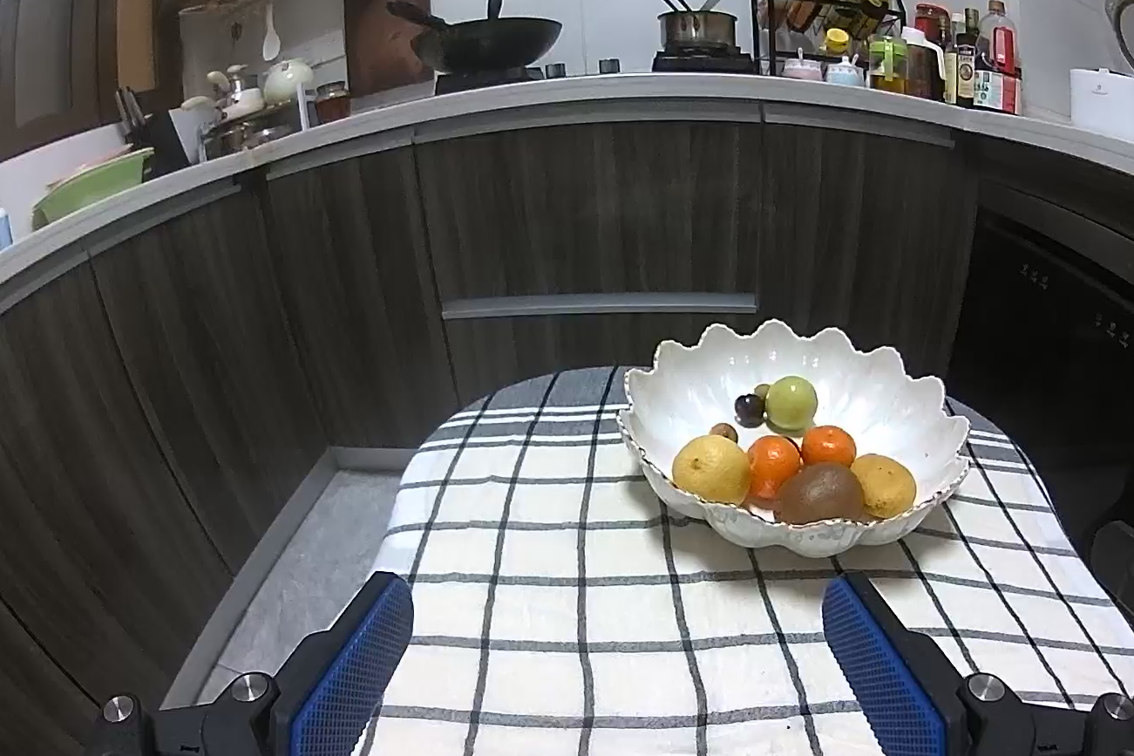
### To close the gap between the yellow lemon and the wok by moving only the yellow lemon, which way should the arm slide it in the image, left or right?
left

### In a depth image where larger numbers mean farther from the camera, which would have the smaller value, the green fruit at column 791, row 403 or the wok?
the green fruit

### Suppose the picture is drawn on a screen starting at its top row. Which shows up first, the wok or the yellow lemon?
the wok

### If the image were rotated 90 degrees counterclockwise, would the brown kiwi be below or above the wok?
above

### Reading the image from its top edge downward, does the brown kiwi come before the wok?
no

